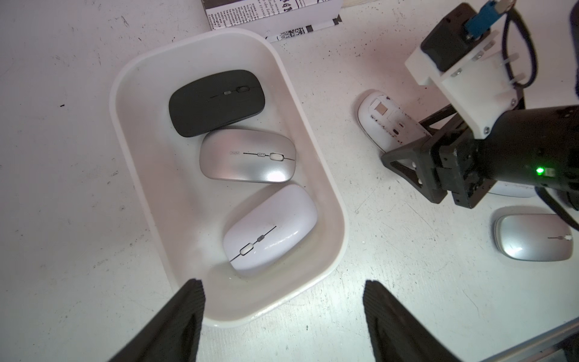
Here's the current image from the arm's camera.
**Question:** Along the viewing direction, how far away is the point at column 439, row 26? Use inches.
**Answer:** 6 in

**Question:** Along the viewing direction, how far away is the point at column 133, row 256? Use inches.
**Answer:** 9 in

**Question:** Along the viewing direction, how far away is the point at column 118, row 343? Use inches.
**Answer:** 8 in

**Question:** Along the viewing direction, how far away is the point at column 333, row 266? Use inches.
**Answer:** 7 in

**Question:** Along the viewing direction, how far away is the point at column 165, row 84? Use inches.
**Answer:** 9 in

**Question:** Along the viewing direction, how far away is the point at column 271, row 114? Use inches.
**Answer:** 10 in

